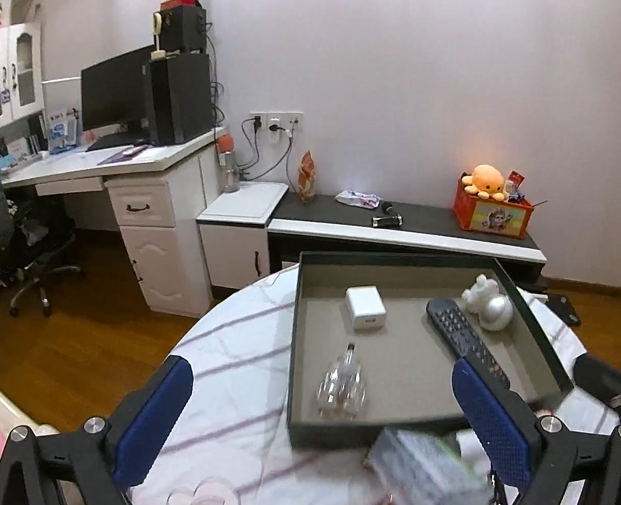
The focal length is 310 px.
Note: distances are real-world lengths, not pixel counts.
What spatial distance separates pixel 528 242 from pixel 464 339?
1165mm

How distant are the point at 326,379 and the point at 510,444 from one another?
0.795 ft

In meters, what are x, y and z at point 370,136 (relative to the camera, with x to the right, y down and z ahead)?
(0.261, -0.517, 1.311)

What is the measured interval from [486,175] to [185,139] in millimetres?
1225

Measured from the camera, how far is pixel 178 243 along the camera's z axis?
3.673ft

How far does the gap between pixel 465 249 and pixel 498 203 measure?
27.3cm

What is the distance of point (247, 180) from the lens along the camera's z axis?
4.988 feet

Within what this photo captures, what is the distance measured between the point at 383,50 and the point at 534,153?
85.3 centimetres

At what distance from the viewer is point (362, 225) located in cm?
122.5

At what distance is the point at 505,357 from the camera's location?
0.31 meters

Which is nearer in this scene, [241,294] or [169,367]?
[169,367]

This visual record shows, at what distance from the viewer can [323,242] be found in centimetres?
120.2

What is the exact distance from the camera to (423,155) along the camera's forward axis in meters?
1.31

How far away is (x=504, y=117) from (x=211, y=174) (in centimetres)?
134.6

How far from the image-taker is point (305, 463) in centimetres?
22.5

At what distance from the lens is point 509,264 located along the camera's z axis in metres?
1.11

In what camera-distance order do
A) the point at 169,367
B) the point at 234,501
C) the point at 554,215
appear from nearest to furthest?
the point at 169,367 → the point at 234,501 → the point at 554,215

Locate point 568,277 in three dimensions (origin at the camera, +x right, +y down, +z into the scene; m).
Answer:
(1.594, 0.134, 1.455)

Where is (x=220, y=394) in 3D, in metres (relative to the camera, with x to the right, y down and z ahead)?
(-0.091, 0.140, 0.282)

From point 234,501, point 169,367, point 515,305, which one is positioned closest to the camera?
point 169,367

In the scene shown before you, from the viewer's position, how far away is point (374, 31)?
41.50 inches

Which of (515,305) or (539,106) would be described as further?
(539,106)

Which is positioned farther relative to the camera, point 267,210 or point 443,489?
point 267,210
